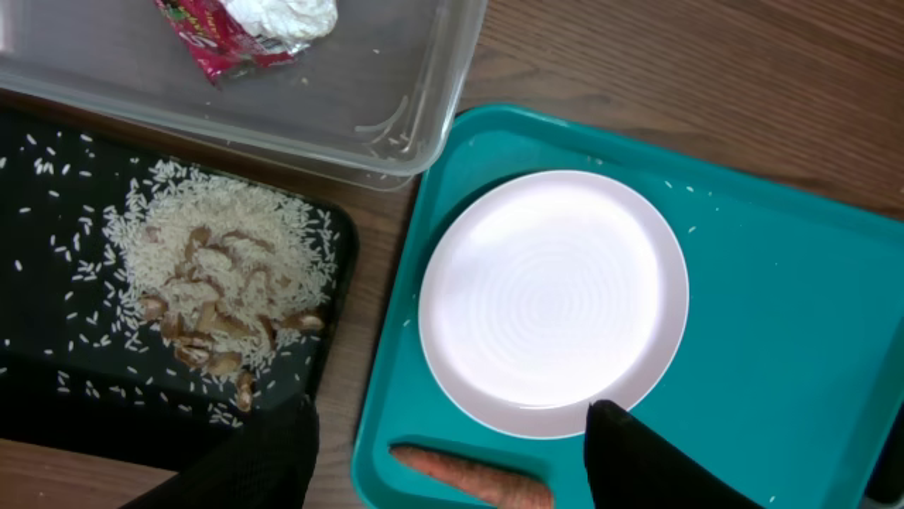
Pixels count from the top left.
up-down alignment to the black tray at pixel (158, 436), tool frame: Down by 174mm
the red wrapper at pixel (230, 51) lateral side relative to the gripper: Left
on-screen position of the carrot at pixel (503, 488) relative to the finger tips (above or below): Below
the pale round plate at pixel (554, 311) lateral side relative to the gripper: Right
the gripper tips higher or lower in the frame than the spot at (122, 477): Higher
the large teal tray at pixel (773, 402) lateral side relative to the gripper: Right
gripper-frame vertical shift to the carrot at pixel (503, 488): Down by 220mm
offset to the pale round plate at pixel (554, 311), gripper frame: Right by 71mm / down by 104mm / forward by 200mm
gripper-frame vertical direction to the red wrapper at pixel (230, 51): Up
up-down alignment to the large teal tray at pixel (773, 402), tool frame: Down by 193mm
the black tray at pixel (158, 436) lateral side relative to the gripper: Left
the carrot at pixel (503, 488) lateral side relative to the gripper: Right
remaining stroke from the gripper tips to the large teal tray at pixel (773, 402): 205mm
